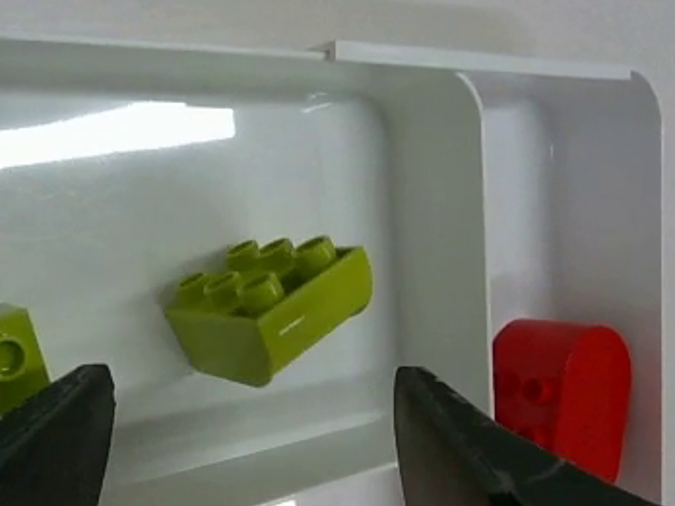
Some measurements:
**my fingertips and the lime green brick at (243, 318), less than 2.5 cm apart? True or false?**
True.

